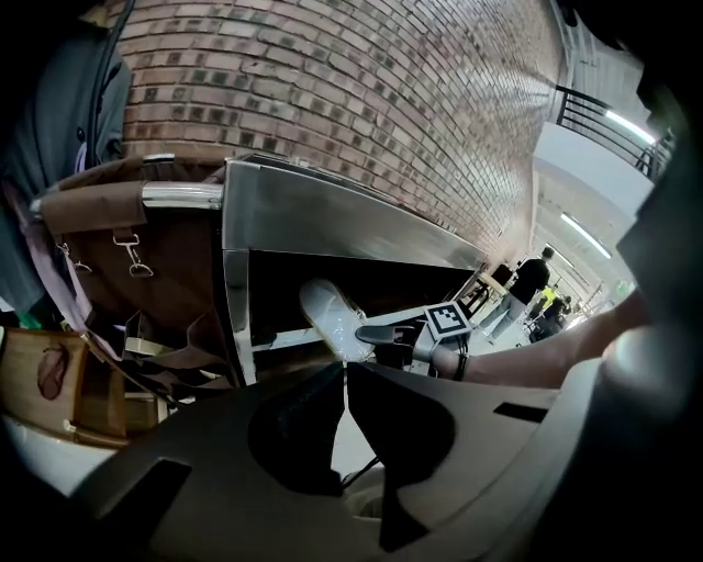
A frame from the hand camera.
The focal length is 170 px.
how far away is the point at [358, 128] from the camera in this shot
Depth: 502mm.
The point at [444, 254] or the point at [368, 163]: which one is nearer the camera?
That's the point at [444, 254].
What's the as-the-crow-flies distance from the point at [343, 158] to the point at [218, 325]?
The distance is about 664mm.
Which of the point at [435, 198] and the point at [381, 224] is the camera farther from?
The point at [435, 198] is the more distant one.
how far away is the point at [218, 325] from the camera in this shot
It's 209mm away.
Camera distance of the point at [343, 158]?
Roughly 563mm.
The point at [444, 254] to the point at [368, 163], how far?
It's about 534mm.
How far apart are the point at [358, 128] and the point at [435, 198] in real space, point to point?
Around 664mm.
